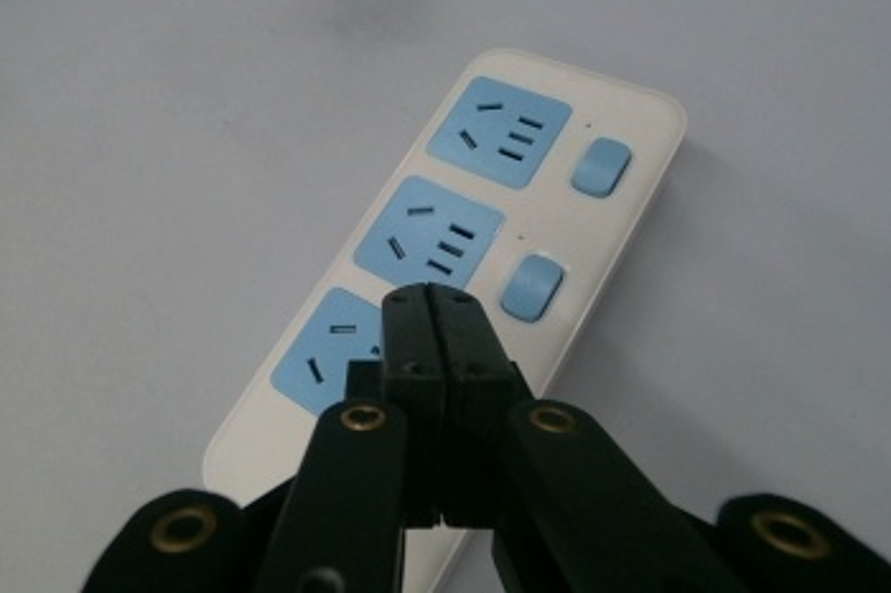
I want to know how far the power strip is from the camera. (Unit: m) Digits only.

0.157

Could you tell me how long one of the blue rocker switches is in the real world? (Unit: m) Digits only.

0.018

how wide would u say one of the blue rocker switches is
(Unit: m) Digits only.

0.012

